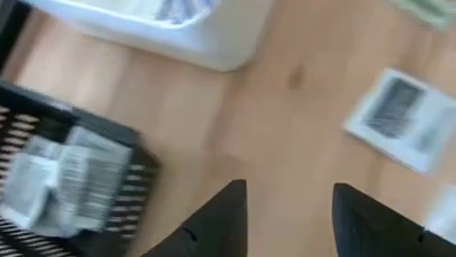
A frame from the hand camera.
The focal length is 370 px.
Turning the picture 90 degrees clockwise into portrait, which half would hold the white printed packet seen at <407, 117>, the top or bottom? Bottom.
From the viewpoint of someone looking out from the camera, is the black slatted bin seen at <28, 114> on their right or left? Left.
